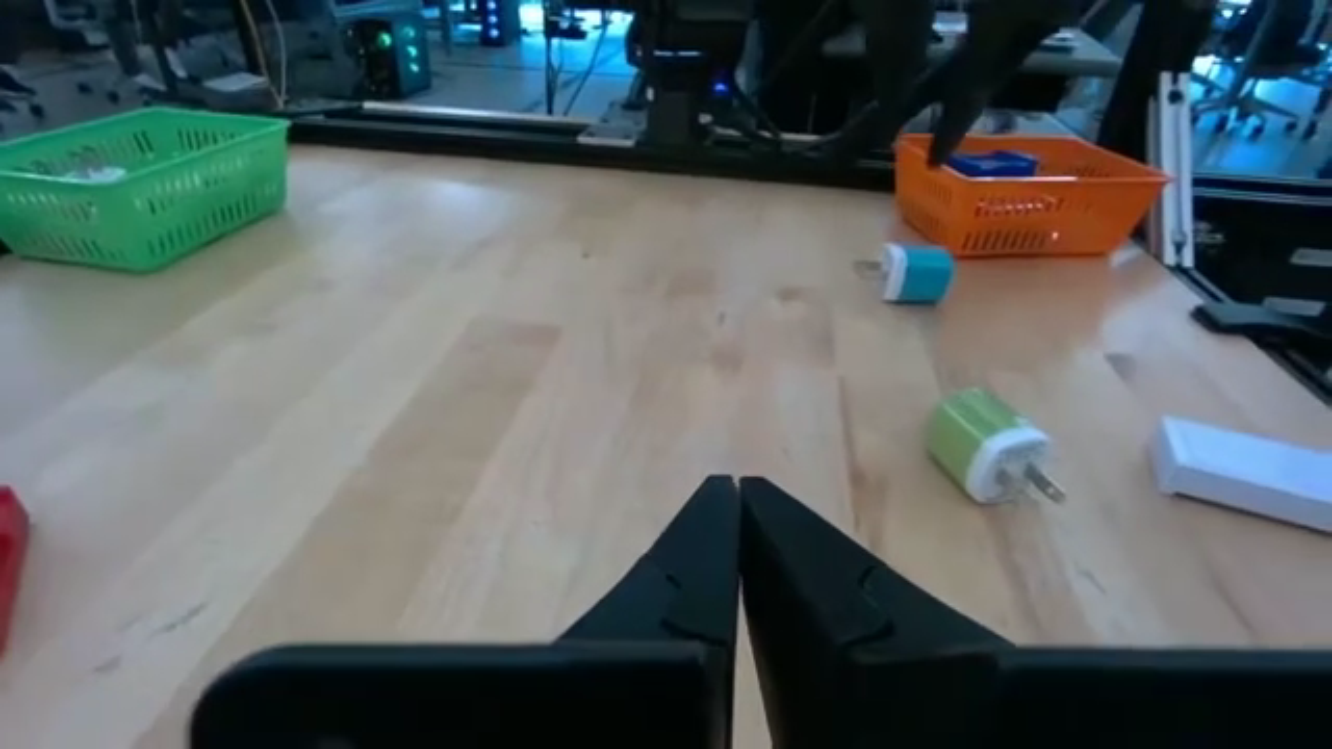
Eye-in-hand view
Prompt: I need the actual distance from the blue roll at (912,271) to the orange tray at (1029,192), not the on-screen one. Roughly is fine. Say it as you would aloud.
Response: Eleven centimetres.

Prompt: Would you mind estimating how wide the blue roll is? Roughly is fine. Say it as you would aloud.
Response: Four centimetres.

